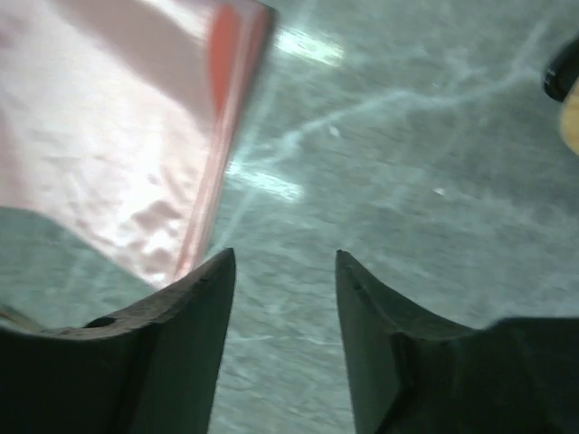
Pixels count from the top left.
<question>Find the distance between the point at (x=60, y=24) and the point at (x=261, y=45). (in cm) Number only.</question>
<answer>17.0</answer>
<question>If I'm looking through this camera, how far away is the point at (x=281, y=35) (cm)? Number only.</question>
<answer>22.1</answer>
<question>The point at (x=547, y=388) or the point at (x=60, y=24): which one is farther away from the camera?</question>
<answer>point at (x=60, y=24)</answer>
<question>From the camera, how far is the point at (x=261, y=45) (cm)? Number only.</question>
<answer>22.7</answer>
